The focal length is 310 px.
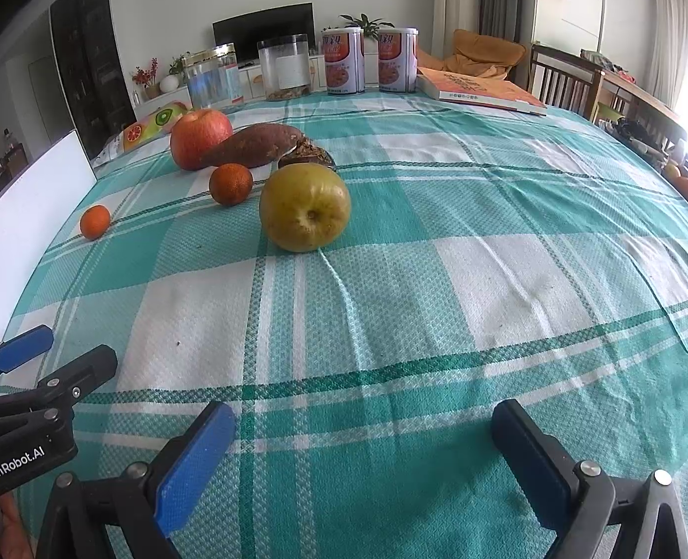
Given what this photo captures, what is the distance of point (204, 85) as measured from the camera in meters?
0.40

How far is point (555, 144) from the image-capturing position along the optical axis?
294 mm

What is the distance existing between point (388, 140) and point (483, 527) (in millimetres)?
304

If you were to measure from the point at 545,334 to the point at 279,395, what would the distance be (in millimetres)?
125

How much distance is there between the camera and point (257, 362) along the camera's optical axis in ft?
0.41

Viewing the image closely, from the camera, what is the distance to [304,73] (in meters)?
0.43

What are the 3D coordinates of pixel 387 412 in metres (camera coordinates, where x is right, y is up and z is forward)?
(0.016, -0.049, 0.105)

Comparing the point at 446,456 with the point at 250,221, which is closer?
the point at 446,456

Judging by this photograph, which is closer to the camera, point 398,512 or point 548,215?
point 398,512

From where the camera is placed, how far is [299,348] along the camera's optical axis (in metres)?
0.13

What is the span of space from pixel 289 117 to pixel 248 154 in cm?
16.1

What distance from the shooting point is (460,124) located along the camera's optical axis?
314 millimetres

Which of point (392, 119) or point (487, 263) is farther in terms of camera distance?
point (392, 119)

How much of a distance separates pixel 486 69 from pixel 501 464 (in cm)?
196.1

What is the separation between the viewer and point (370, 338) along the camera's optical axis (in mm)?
129

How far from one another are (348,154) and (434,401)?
0.726ft

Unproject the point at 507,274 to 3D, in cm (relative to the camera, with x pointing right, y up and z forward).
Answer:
(8.9, 0.5, 15.1)

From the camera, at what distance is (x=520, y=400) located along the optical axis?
0.10m

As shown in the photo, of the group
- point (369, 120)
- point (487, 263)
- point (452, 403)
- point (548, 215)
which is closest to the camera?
point (452, 403)

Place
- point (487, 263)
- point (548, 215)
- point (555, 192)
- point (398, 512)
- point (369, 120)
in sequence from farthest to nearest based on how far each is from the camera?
point (369, 120)
point (555, 192)
point (548, 215)
point (487, 263)
point (398, 512)

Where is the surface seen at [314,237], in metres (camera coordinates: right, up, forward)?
(-0.015, 0.021, 0.155)

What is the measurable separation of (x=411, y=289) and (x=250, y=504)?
11.7cm

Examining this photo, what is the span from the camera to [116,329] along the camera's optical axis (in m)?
0.14
